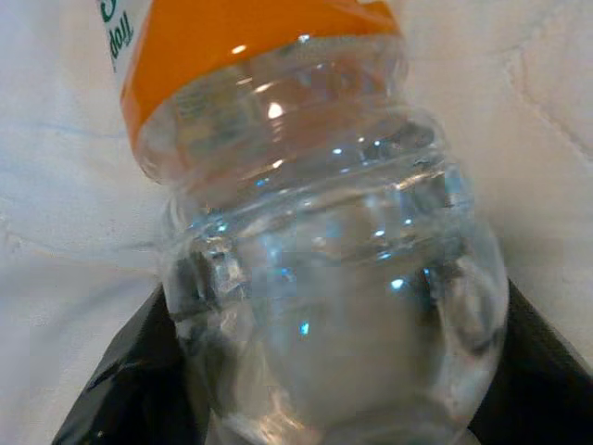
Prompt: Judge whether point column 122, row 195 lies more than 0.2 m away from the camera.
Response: No.

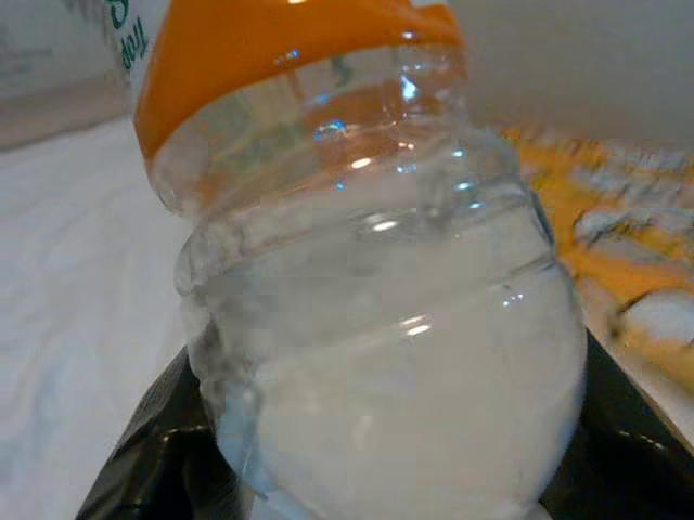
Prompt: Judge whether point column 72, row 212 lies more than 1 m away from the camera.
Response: No.

